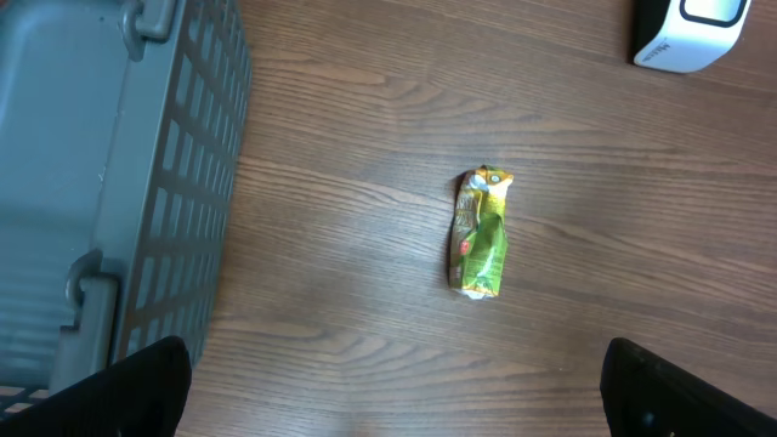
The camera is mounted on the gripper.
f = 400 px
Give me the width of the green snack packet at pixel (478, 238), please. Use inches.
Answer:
2.3 in, roughly.
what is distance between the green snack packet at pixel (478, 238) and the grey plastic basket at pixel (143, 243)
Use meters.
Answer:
roughly 0.292 m
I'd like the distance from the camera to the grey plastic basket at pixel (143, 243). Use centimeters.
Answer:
Looks like 18.4 cm.
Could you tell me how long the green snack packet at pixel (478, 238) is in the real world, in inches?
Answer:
About 5.3 in, I think.
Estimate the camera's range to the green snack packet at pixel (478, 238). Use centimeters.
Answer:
The camera is 39.3 cm from the green snack packet at pixel (478, 238).
